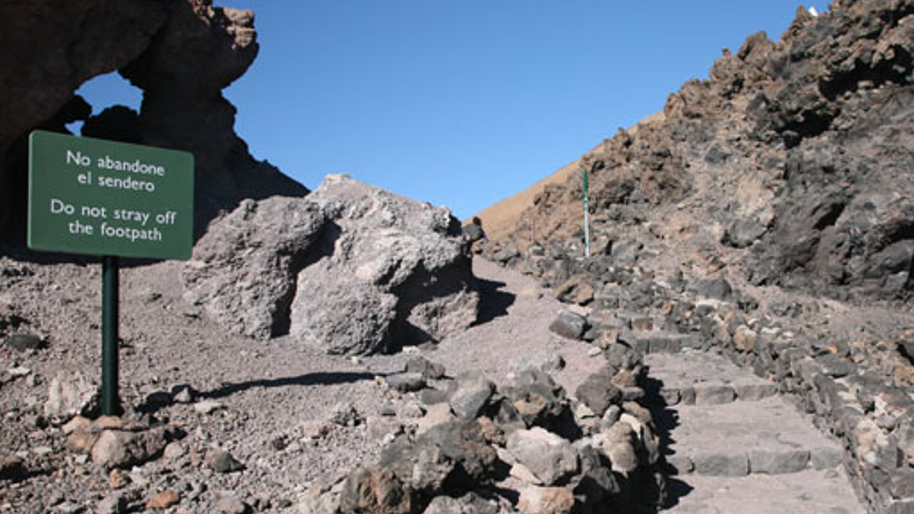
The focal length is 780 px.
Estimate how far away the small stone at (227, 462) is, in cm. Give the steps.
Edges: (205, 464), (243, 464)
True span ≈ 24.6 cm
Span in the image = 243 - 205 = 38 px
Distance = focal length · true span / span in the image = 780 · 24.6 / 38 = 504.9 cm
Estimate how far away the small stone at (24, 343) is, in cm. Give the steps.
Edges: (5, 343), (47, 341)
True span ≈ 33.0 cm
Span in the image = √((47 - 5)² + (343 - 341)²) = 42 px
Distance = focal length · true span / span in the image = 780 · 33.0 / 42 = 612.9 cm
